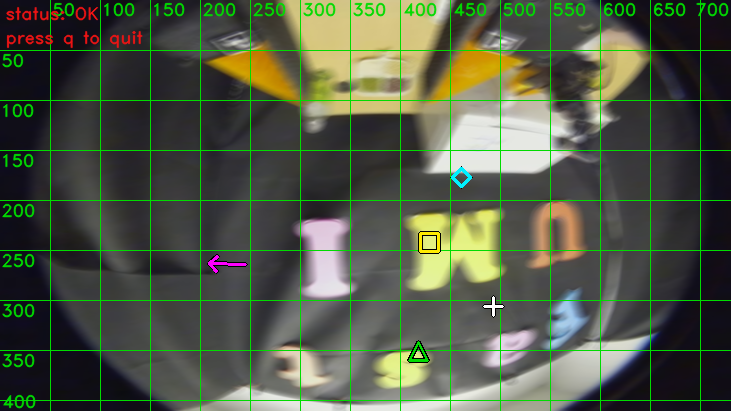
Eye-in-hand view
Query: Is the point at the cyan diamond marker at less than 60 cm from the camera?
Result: No
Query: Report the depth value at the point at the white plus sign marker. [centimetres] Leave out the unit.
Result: 69.9
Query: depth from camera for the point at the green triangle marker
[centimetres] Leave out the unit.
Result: 68.1
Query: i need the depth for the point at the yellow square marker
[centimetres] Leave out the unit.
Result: 75.4
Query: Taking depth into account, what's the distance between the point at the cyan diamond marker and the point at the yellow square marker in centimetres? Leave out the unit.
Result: 29.3
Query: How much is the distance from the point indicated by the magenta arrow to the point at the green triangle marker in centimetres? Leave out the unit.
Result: 87.6
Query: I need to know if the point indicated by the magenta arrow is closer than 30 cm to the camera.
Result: No
